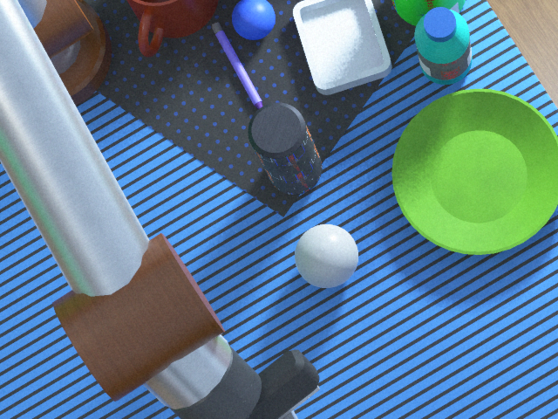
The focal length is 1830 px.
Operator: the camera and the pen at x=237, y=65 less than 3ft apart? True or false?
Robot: False
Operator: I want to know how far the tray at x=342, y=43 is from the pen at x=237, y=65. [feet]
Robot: My estimate is 0.3ft.
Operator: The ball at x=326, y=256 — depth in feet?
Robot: It's roughly 5.6ft from the lens.
